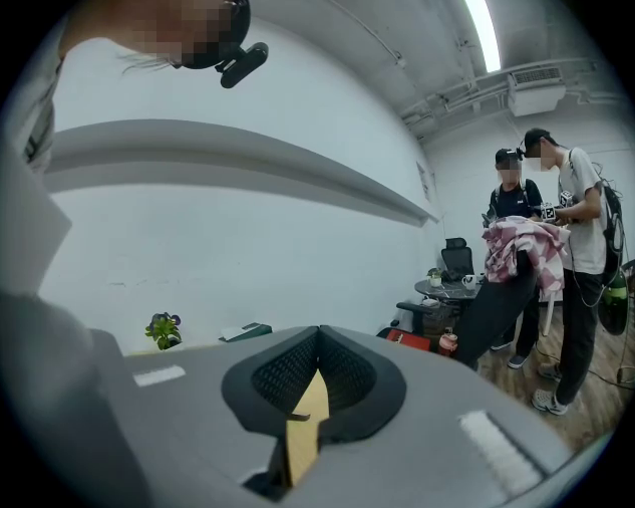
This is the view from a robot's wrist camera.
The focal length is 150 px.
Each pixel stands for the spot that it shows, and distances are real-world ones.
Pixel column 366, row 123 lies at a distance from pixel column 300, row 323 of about 1.396 m.
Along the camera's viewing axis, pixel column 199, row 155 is 0.435 m out.
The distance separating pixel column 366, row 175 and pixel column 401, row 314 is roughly 1.223 m.
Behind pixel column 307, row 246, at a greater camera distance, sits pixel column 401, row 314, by 0.539 m.
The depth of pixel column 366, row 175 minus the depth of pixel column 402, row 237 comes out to -0.579 m.
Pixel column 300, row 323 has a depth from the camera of 0.653 m.
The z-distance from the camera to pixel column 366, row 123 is 0.900 m.
